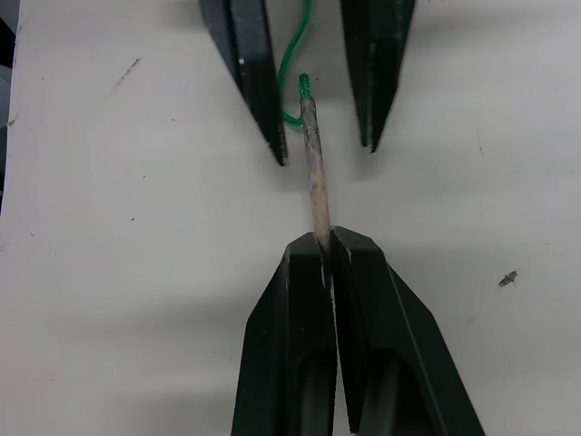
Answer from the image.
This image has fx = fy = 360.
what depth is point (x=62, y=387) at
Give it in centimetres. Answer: 10.5
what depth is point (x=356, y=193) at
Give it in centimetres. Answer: 11.8
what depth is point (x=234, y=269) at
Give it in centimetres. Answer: 11.4
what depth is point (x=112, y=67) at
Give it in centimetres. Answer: 13.6
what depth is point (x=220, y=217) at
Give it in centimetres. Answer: 11.8
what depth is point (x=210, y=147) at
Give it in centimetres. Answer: 12.4
